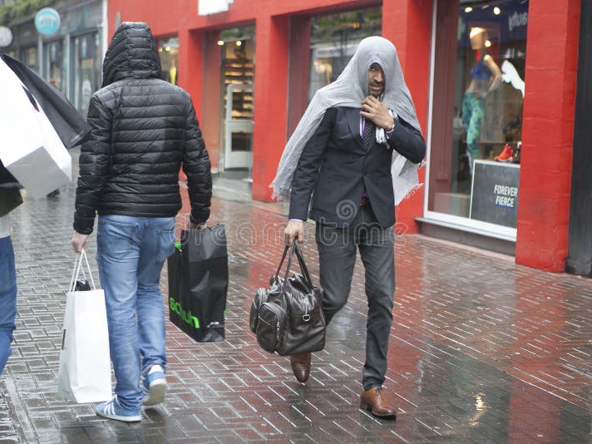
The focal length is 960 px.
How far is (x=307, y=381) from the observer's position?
18.5ft

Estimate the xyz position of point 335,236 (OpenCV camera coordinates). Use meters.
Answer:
(0.21, 0.08, 5.12)

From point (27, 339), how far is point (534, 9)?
20.1 ft

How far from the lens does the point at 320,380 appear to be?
5692 mm

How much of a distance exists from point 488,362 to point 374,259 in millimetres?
1572

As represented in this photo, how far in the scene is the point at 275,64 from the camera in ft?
52.1

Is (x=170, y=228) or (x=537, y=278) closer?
(x=170, y=228)

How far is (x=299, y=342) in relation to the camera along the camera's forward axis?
500 centimetres

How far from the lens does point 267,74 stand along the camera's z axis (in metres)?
15.9

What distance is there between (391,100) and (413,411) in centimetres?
167

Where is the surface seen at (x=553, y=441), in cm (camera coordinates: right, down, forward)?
(128, 109, 478)

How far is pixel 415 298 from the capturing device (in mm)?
8275

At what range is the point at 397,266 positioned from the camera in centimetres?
1002

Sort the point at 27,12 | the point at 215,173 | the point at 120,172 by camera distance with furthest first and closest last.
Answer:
the point at 27,12 → the point at 215,173 → the point at 120,172

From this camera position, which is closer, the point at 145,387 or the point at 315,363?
the point at 145,387

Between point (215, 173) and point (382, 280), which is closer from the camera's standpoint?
point (382, 280)

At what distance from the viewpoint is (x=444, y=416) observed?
16.6ft

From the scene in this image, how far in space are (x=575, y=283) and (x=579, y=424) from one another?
4.32m

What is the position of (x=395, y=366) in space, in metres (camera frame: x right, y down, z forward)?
(0.63, 0.91, 6.08)

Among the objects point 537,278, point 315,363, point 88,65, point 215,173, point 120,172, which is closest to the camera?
point 120,172

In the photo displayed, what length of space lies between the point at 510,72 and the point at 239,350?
5944mm

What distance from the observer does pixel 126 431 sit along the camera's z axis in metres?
4.67

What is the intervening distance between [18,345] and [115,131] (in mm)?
2239
